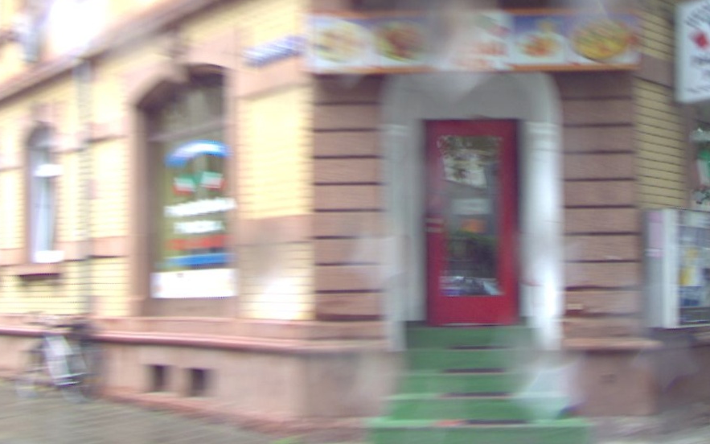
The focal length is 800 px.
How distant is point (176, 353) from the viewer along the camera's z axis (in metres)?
8.56

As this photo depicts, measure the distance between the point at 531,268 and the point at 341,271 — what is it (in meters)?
1.79

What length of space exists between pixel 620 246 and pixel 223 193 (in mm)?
4041

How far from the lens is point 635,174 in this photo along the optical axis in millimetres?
7035

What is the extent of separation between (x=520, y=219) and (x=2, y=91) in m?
8.16

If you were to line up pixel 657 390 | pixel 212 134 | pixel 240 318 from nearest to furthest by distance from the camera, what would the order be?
pixel 657 390 → pixel 240 318 → pixel 212 134

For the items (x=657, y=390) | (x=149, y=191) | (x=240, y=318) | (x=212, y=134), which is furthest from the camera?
(x=149, y=191)

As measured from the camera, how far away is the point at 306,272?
23.6 ft

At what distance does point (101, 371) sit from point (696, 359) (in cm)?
672

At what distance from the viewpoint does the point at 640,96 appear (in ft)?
23.5

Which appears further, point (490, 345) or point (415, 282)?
point (415, 282)

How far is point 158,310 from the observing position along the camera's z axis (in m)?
8.86

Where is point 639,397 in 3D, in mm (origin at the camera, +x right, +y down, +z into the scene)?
(2474, 1470, 6871)

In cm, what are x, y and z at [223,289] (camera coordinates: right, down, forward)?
(-139, 69, 842)

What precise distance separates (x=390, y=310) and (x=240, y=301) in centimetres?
163

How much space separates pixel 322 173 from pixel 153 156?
3153mm

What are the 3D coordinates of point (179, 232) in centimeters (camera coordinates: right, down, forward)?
(-207, 13, 941)

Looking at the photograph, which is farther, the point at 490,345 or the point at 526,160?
the point at 526,160

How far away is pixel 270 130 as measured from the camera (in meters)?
7.63

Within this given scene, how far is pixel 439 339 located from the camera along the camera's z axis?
24.3 feet

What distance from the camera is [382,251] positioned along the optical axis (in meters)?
7.07

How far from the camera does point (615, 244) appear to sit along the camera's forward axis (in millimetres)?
7007

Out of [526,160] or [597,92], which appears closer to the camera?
[597,92]
